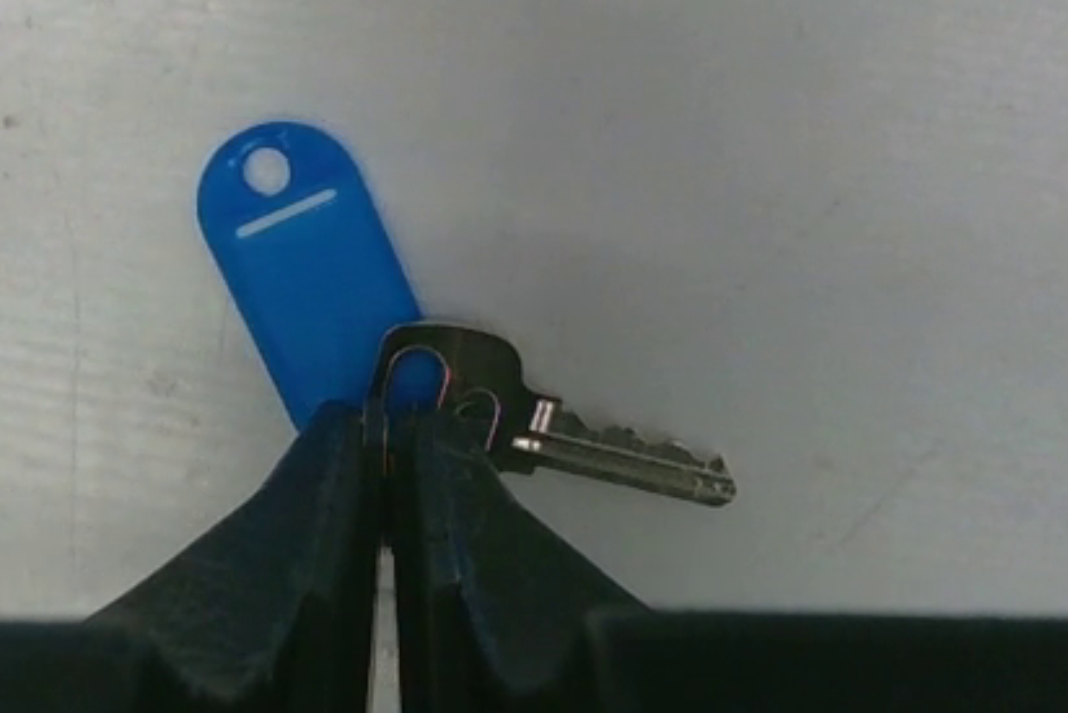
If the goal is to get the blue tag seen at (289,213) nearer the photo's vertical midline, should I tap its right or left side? left
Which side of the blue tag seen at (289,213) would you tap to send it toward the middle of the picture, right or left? left
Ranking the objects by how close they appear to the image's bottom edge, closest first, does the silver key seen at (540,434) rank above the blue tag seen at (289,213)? yes
